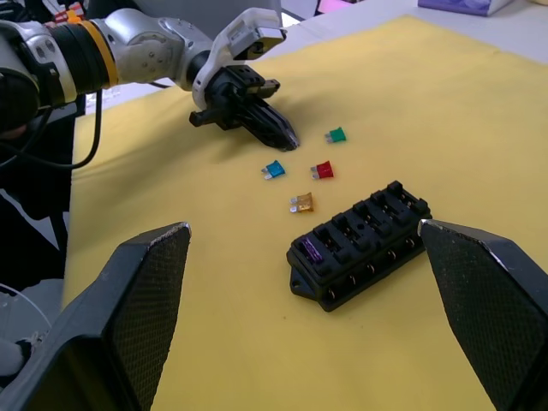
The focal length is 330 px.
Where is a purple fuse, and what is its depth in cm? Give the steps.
Pixel: (314, 254)
Edge pixels: (304, 240), (319, 262)
Size in the image = √((319 − 304)² + (262 − 240)²) = 27 px
True size ≈ 1.7 cm
Depth = focal length × true size / size in the image = 330 × 1.7 / 27 = 20.8 cm
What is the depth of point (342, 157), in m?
0.298
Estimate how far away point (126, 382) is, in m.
0.062
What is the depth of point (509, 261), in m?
0.069
